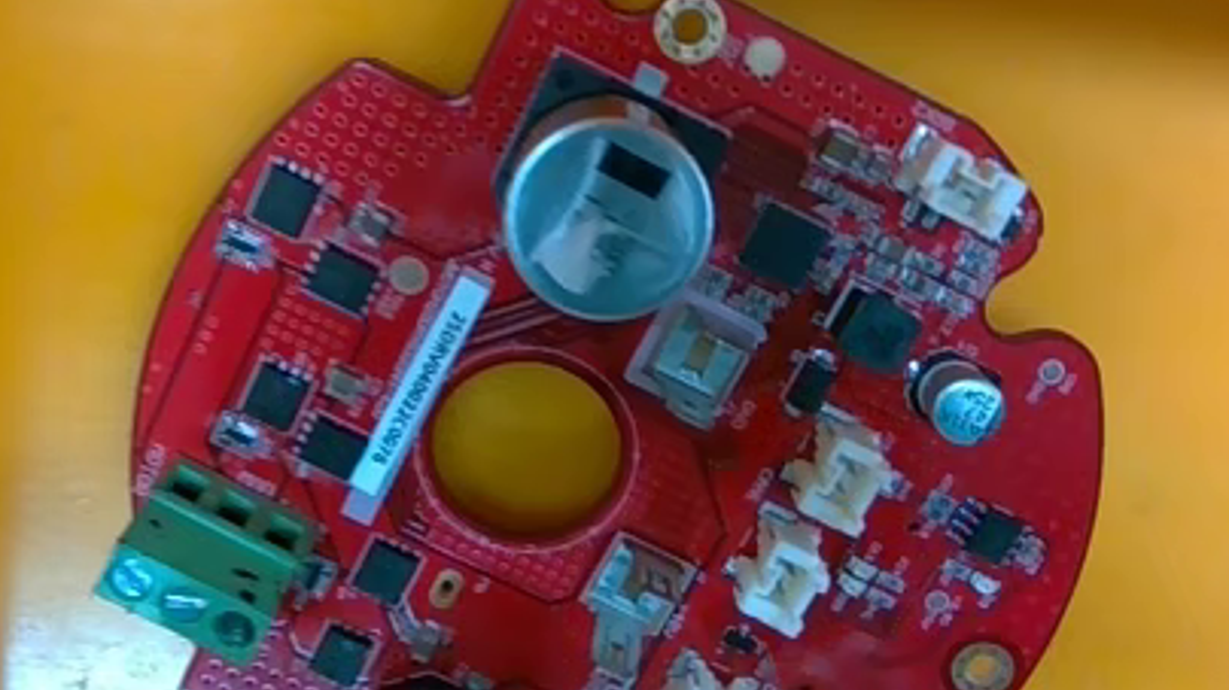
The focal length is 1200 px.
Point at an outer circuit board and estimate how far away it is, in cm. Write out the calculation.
Location: (606, 463)
Edge pixels: (195, 233), (1039, 655)
Size in the image = √((1039 − 195)² + (655 − 233)²) = 944 px
Real size ≈ 9.1 cm
Distance = focal length × real size / size in the image = 1200 × 9.1 / 944 = 11.6 cm
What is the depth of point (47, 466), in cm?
11.9
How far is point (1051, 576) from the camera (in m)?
0.11
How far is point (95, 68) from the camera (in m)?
0.11
